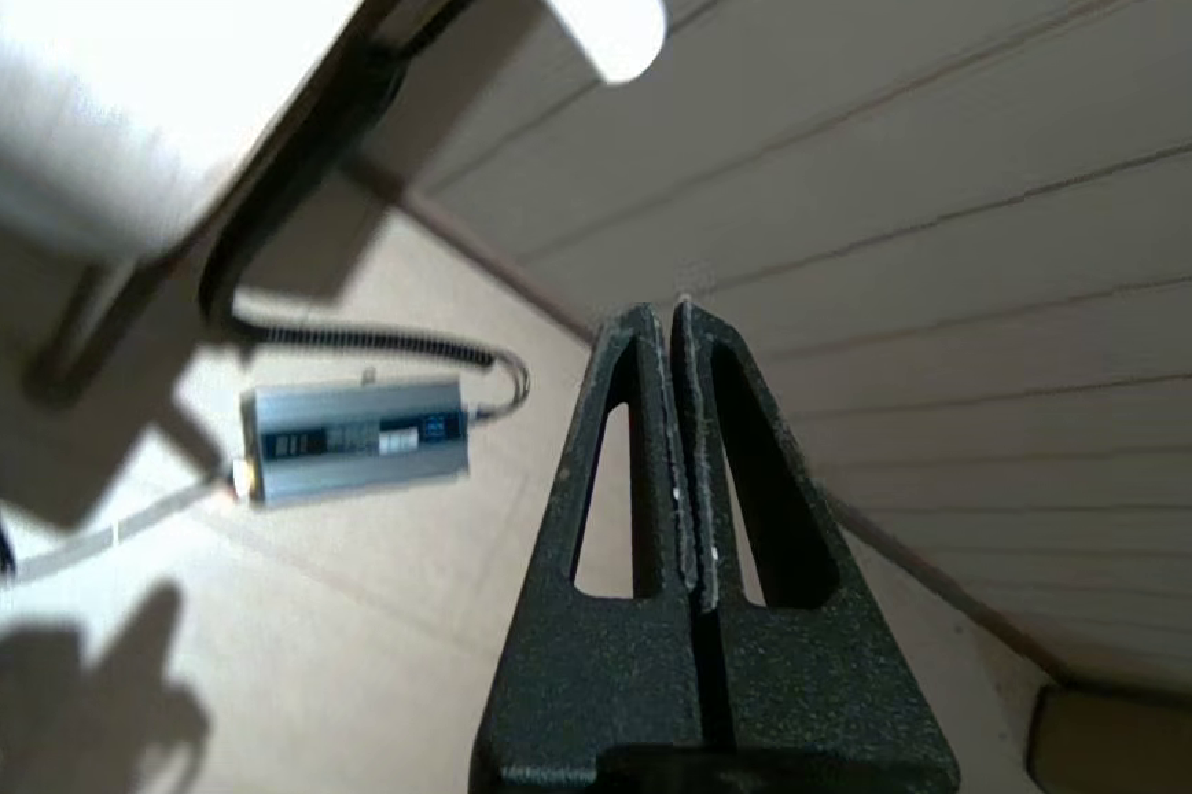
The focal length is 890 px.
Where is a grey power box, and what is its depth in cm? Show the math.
Pixel: (368, 434)
Endpoints: (247, 448), (466, 431)
Size in the image = √((466 - 247)² + (448 - 431)²) = 220 px
Real size ≈ 24.7 cm
Distance = focal length × real size / size in the image = 890 × 24.7 / 220 = 99.9 cm
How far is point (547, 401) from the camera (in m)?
1.15
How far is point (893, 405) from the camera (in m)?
1.04
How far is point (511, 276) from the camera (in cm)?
112.9
